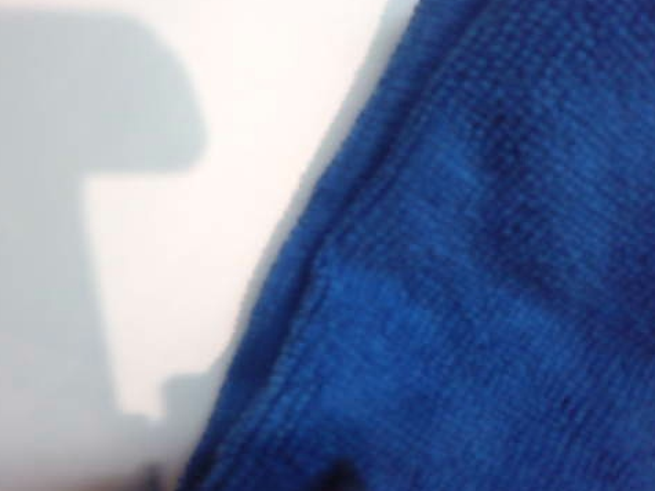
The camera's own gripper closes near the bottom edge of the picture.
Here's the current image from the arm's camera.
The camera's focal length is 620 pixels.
How much does the wrist need to advance for the fingertips to be even with the blue rag located at x=494, y=330, in cm? Use a full sentence.
In the gripper's forward direction, the gap from the tips to the blue rag located at x=494, y=330 measures 2.3 cm.

Is the blue rag located at x=494, y=330 positioned to the left or right of the gripper in this frame? Use a full sentence.
Aligning the TCP with the blue rag located at x=494, y=330 requires a shift to the right.

how about the blue rag located at x=494, y=330, up or down from the gripper's centerline in the gripper cam? Use a full sentence.
For the fingers to point right at the blue rag located at x=494, y=330, the wrist-cam view says move up.

